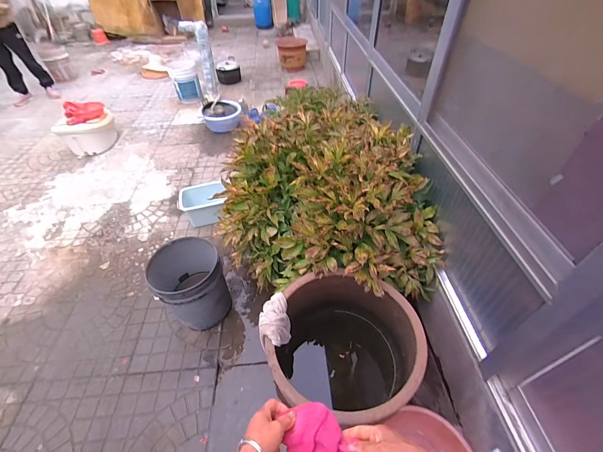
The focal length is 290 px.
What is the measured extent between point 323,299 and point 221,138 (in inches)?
69.98

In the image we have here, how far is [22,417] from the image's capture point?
1.17 metres

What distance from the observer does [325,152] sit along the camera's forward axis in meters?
1.21

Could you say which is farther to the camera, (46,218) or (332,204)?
(46,218)

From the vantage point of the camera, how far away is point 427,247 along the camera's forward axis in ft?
3.95

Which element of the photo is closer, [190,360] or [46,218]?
[190,360]

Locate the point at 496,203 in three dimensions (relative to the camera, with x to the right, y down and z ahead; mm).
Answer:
(555, -66, 841)

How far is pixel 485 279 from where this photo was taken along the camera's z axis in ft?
3.45

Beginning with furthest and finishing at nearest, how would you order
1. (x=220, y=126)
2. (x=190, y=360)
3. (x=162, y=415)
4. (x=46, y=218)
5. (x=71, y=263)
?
(x=220, y=126) > (x=46, y=218) > (x=71, y=263) > (x=190, y=360) > (x=162, y=415)

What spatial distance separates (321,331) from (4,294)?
168.1 cm

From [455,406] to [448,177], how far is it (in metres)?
0.86

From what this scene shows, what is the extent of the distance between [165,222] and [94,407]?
3.404 feet

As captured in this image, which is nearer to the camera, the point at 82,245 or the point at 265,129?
the point at 265,129

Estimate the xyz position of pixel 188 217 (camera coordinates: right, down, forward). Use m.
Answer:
(-0.714, -0.051, 1.856)

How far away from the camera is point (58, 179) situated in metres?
2.24

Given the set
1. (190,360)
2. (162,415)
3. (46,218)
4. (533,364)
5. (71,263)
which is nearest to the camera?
(533,364)

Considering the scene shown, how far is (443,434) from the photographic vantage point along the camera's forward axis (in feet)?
3.40

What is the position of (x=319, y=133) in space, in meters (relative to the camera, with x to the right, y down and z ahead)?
(0.089, -0.452, 1.434)

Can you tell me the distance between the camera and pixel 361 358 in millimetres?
1442

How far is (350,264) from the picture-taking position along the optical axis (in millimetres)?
1063

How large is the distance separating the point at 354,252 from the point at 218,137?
6.440 ft

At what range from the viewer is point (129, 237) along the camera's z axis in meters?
1.83

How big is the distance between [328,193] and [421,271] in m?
0.48
